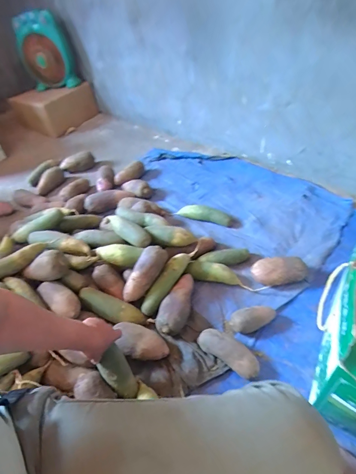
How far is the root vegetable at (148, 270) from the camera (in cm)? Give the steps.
Endpoints: (160, 246), (127, 302)
Actual size ≈ 18.0 cm
Apparent size = √((160 − 127)² + (302 − 246)²) = 65 px
Focal length ≈ 300 px
Depth = focal length × actual size ÷ apparent size = 300 × 18.0 ÷ 65 = 83.1 cm
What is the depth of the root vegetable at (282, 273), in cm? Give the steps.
Endpoints: (251, 273), (308, 269)
Actual size ≈ 16.3 cm
Apparent size = √((308 − 251)² + (273 − 269)²) = 57 px
Depth = focal length × actual size ÷ apparent size = 300 × 16.3 ÷ 57 = 85.8 cm
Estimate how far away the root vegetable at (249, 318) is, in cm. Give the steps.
Endpoints: (230, 329), (274, 310)
Actual size ≈ 12.6 cm
Apparent size = √((274 − 230)² + (329 − 310)²) = 48 px
Depth = focal length × actual size ÷ apparent size = 300 × 12.6 ÷ 48 = 78.8 cm
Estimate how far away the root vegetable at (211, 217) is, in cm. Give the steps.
Endpoints: (177, 211), (240, 224)
Actual size ≈ 23.3 cm
Apparent size = √((240 − 177)² + (224 − 211)²) = 64 px
Depth = focal length × actual size ÷ apparent size = 300 × 23.3 ÷ 64 = 109.2 cm
